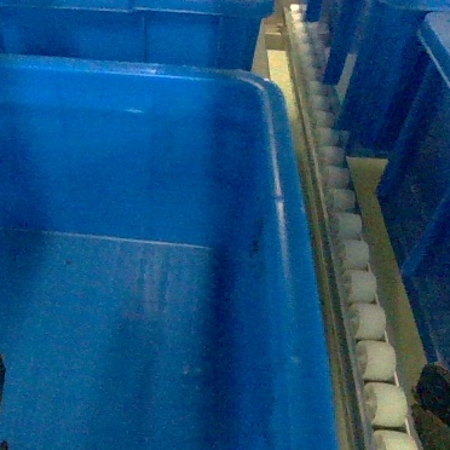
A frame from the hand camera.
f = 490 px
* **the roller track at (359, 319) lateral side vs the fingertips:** right
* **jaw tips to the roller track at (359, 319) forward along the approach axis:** 9.6 in
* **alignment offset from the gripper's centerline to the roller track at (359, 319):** 6.1 in to the right, then 6.9 in down
